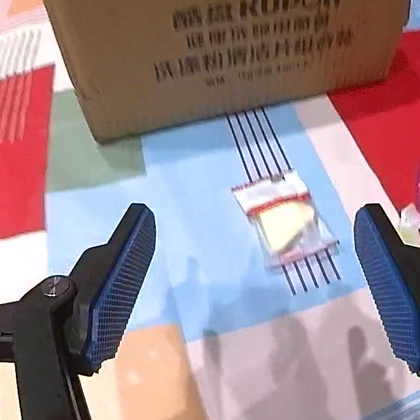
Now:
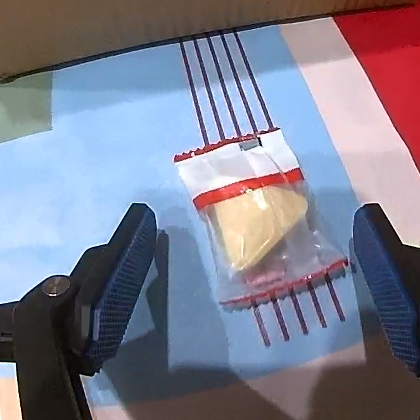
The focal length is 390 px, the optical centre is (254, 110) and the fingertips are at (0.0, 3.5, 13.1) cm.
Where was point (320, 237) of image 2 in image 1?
[322, 230]
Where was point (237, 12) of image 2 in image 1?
[264, 96]
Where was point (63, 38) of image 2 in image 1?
[152, 115]
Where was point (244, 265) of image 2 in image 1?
[278, 247]
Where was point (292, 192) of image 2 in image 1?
[305, 205]
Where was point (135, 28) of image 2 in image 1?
[200, 108]
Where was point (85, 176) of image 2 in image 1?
[173, 202]
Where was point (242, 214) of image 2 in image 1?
[275, 219]
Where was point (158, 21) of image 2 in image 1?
[214, 104]
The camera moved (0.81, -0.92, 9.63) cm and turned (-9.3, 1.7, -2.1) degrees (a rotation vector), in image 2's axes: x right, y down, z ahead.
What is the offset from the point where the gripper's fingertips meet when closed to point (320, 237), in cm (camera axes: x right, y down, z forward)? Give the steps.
Same point in image 1: (322, 230)
Lens distortion: small
Corrected for the turn = (322, 230) rotated by (9.3, -1.7, 2.1) degrees = (305, 165)
Parallax in y = 165 − 237 = -72 px
Pixels from centre = 165 − 110 = 55 px
Depth = (focal length × move down − pixels from centre × move ahead) ÷ parallax = (390 × (-0.92) − 55 × 9.63) ÷ (-72) = (-358.8 − 529.65) ÷ (-72) = -888.45 ÷ (-72) = 12.3 cm
Right of the camera ≈ 2.2 cm
Down from the camera ≈ 4.2 cm
From the fingertips = (right, down, depth) − fingertips = (2.2, 4.2, 12.3) − (0.0, 3.5, 13.1) = (2.2, 0.7, -0.8) cm
Would closing now pinch that exact spot? maybe
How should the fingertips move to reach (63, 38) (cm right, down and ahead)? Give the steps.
Same point in image 1: (152, 115)
Lens distortion: too large to triangulate
Depth by eye ≈ 15.3 cm
Right of the camera ≈ -8.3 cm
Down from the camera ≈ -3.2 cm
From the fingertips = (right, down, depth) − fingertips = (-8.3, -3.2, 15.3) − (0.0, 3.5, 13.1) = (-8.3, -6.7, 2.2) cm
Would closing now pinch that exact spot? no
